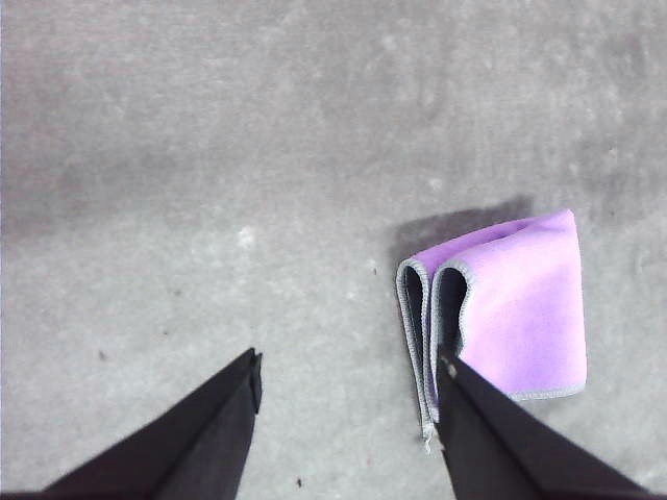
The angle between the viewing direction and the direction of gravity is 24 deg.
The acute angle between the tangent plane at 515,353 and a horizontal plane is 5 deg.
